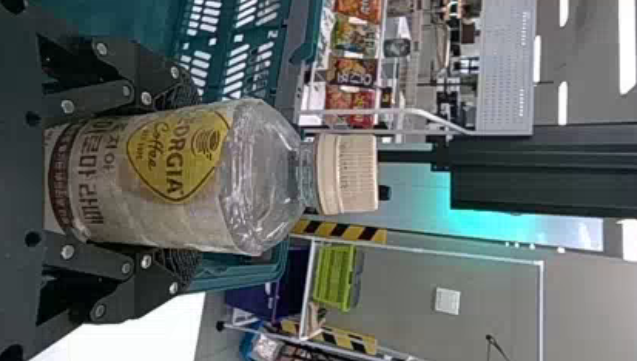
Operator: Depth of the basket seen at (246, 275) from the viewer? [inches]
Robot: Approximately 12.4 inches.
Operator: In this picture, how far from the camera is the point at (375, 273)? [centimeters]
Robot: Approximately 202.6 centimeters.
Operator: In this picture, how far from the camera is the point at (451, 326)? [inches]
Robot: Approximately 71.1 inches.
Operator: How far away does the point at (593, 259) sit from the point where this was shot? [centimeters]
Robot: Approximately 160.7 centimeters.
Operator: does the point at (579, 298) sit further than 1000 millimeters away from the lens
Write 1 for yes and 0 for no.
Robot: 1
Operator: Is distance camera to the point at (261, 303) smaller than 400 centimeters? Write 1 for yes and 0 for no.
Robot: 1
